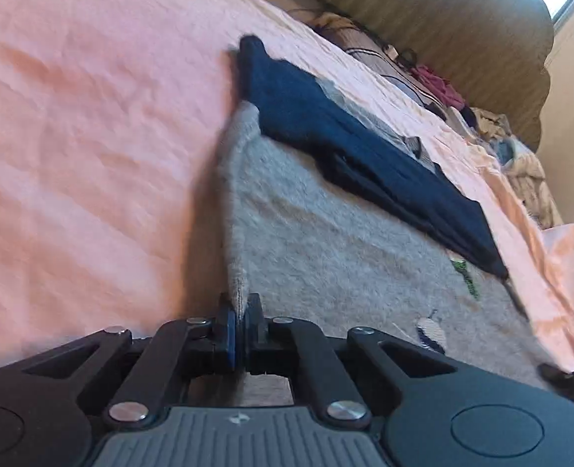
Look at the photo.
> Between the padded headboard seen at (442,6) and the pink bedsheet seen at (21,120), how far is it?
64.1 in
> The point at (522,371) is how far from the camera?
12.5 in
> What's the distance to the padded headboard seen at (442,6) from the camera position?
49.3 in
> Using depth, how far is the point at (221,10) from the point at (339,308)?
16.3 in
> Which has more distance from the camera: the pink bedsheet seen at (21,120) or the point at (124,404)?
the pink bedsheet seen at (21,120)
